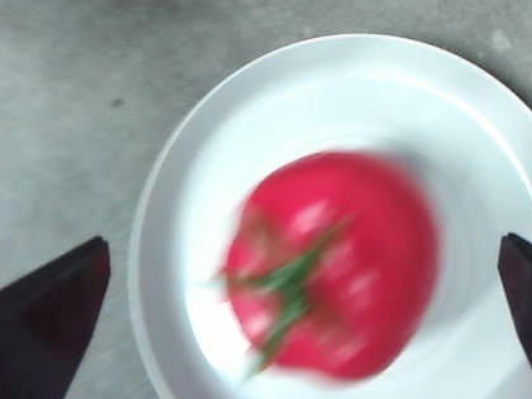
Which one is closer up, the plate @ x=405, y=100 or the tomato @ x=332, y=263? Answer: tomato
